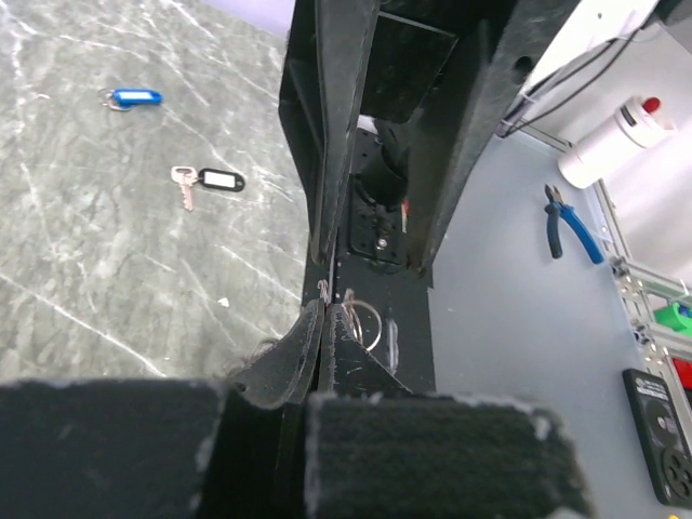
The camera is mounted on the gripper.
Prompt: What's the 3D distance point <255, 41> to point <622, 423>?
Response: 27.7 inches

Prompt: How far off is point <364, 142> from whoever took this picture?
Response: 21.7 inches

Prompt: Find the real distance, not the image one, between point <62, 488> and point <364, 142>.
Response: 21.7 inches

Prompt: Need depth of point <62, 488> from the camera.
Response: 1.2 inches

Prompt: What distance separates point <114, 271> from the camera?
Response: 13.8 inches

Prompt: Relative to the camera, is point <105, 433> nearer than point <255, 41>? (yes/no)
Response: Yes

